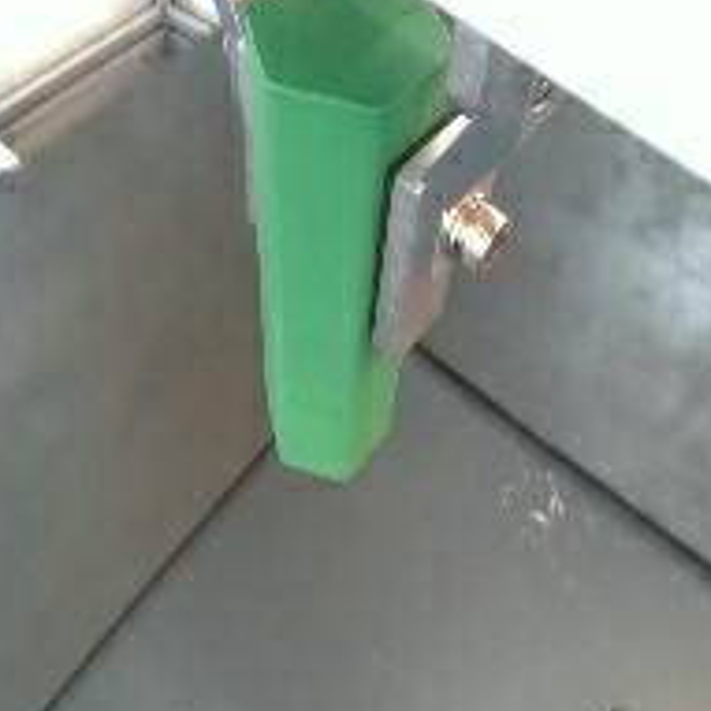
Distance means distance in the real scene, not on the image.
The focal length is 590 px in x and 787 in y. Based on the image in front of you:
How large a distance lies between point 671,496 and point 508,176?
203 mm

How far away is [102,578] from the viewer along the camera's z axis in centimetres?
34.9

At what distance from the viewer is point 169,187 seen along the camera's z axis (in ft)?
1.266

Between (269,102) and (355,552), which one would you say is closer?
(269,102)

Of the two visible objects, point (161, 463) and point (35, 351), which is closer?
point (35, 351)

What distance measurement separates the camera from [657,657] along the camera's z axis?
0.369 meters

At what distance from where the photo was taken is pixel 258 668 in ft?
1.149

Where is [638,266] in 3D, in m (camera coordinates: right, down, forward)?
(0.192, -0.045, 0.416)

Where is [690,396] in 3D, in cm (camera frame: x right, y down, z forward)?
(21.9, 2.1, 40.1)

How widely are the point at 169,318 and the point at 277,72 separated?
291 mm

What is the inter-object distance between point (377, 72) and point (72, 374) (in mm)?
291

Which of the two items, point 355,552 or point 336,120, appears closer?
point 336,120

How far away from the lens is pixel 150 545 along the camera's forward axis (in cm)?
36.9

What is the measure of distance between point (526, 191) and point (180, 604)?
13.07 inches

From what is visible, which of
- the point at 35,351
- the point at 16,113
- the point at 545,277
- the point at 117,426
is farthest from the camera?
the point at 16,113

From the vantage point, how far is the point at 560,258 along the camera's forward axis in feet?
1.440

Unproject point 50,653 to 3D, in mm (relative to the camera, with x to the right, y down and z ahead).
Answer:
(-182, 134, 328)

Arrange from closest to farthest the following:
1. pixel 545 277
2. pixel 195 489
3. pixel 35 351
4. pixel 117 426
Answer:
pixel 35 351 → pixel 117 426 → pixel 195 489 → pixel 545 277

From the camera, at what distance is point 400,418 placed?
451 millimetres

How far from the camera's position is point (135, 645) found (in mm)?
352

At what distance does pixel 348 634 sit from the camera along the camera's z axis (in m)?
0.365

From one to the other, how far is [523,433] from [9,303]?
357 millimetres

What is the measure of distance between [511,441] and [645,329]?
4.18 inches
